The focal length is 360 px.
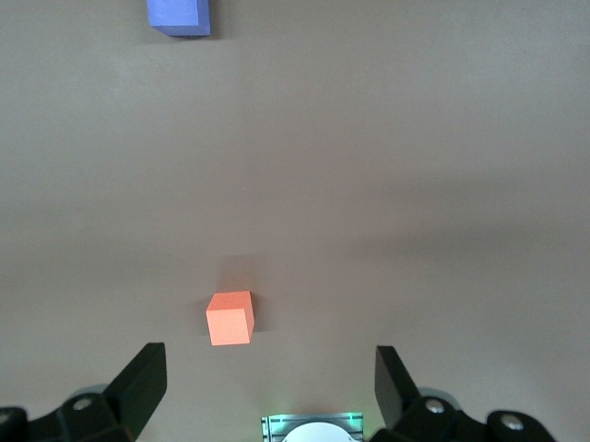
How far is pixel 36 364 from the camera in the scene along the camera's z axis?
0.639 meters

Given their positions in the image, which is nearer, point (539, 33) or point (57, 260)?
point (539, 33)

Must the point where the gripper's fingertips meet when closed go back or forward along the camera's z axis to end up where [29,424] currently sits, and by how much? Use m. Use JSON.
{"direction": "back", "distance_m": 0.060}

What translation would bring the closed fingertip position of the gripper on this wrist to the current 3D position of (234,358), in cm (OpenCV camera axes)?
(-10.2, 18.6, 47.6)

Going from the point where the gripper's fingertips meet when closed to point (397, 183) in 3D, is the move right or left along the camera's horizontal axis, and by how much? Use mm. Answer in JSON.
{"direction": "right", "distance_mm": 164}

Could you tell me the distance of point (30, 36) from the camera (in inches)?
18.86

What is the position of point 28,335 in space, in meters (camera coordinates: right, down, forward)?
(-0.473, 0.199, 0.621)

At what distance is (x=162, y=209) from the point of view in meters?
0.554

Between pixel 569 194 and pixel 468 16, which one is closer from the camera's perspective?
pixel 468 16

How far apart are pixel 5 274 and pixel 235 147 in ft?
1.451

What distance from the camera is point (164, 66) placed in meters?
0.492

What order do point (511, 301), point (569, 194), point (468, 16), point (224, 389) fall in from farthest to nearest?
point (224, 389), point (511, 301), point (569, 194), point (468, 16)

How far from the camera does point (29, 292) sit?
0.596m

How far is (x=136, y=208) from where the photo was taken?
55.3 cm

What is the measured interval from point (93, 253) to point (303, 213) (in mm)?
348

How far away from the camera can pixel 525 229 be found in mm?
567

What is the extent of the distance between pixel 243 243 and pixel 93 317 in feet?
0.982

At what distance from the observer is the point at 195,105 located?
50.8 cm

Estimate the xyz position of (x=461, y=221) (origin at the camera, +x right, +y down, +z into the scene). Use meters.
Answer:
(0.260, -0.002, 0.563)

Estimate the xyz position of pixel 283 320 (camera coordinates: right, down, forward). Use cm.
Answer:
(-2.4, 17.0, 61.7)

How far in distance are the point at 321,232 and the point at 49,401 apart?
0.606 metres

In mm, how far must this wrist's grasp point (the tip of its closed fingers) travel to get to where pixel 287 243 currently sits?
410

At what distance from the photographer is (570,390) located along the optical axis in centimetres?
66.4

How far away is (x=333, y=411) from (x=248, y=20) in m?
0.677

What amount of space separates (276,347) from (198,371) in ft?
0.498

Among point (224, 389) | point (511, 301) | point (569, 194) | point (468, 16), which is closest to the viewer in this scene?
point (468, 16)

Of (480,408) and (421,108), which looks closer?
(421,108)
